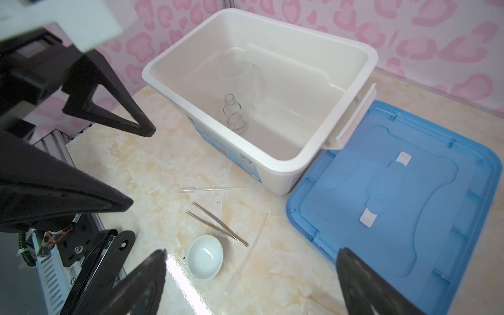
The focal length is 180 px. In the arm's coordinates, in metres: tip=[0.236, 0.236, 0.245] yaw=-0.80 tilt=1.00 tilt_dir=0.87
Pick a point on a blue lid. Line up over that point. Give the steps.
Blue lid: at (395, 191)
Spot straight below the gripper: (271, 264)
Gap right in the image: about 0.231 m
Gap up in the image: about 0.105 m
Image right, in the arm's axes = (cos(yaw), sin(yaw)) = (cos(-0.80), sin(-0.80)) = (0.697, -0.717)
Image up, in the arm's axes = (-sin(yaw), cos(yaw)) = (0.717, 0.697)
Move = gap right * image right + gap up * image up = 0.231 * (0.697, -0.717) + 0.105 * (0.717, 0.697) = (0.236, -0.092) m
Goal = tip + move = (0.236, 0.236) + (0.236, -0.092) = (0.472, 0.144) m
Length of the move = sqrt(0.236^2 + (-0.092)^2) = 0.253 m
Already lined up (within 0.02 m)? 0.253 >= 0.02, so no
